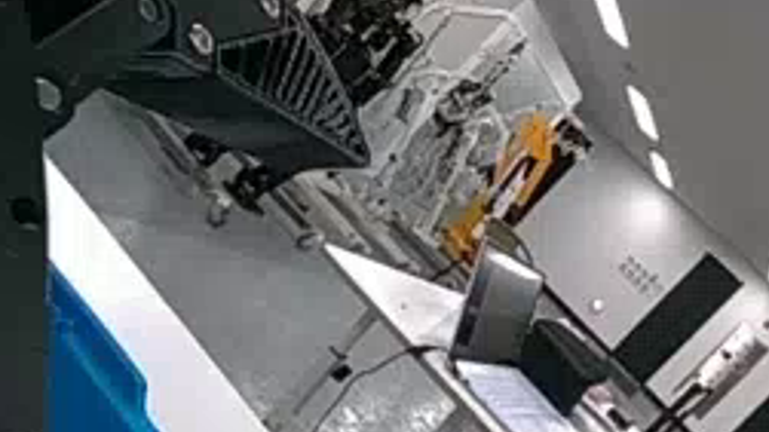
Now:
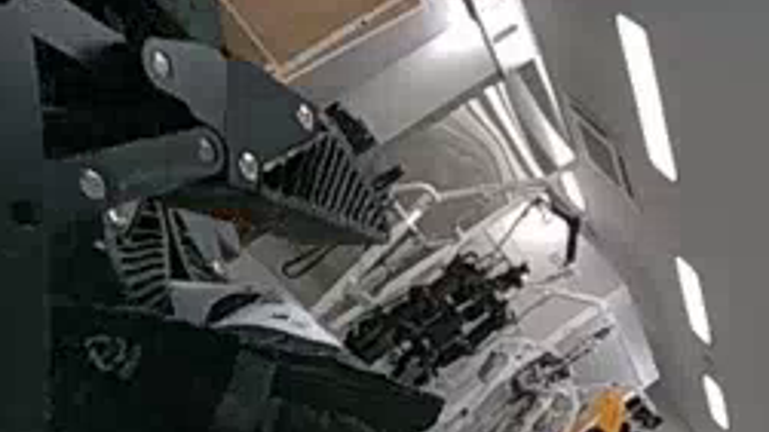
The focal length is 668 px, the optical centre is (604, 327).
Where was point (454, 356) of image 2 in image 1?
[370, 93]
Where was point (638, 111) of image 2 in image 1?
out of view
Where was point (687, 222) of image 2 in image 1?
out of view
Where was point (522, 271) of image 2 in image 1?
out of view
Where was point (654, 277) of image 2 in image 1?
out of view
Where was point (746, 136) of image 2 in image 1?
out of view
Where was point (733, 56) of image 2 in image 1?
out of view
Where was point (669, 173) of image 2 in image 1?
out of view
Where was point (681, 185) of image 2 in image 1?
out of view
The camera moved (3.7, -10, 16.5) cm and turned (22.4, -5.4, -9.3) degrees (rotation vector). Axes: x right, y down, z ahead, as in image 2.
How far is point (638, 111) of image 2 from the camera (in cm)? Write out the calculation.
In image 1: out of view, so can't triangulate
Depth ≈ 467.6 cm
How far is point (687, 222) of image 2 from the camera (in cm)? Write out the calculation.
In image 1: out of view, so can't triangulate
Depth ≈ 510.8 cm
